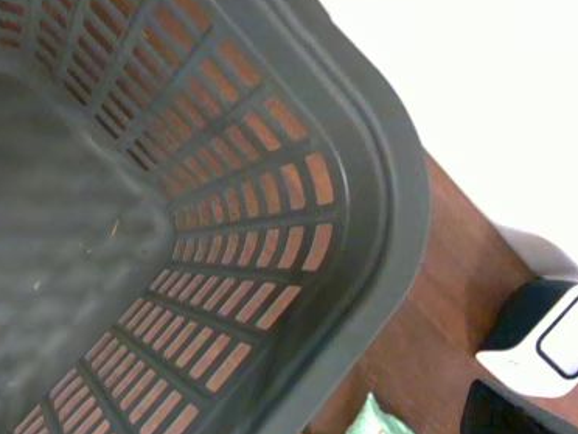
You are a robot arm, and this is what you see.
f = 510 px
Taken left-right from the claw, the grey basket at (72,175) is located twelve centimetres left.
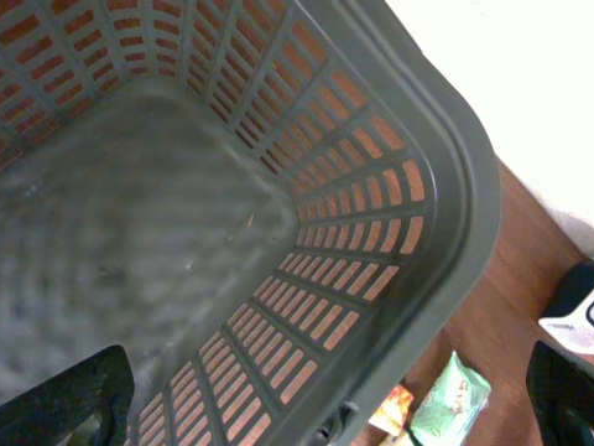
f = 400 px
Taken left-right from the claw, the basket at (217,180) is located twelve centimetres left.
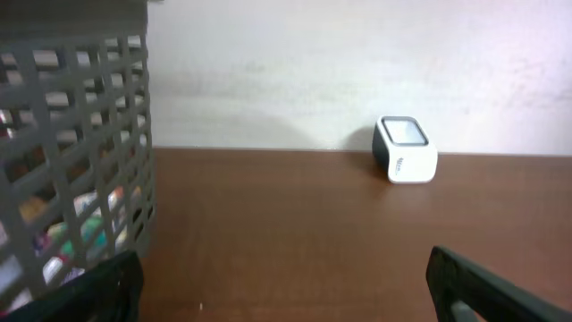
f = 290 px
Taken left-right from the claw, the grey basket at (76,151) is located thirteen centimetres left.
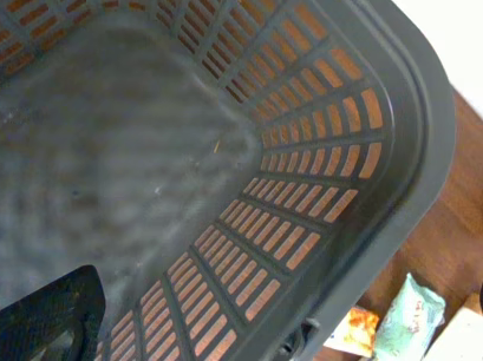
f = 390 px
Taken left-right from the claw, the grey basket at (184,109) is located twelve centimetres left.
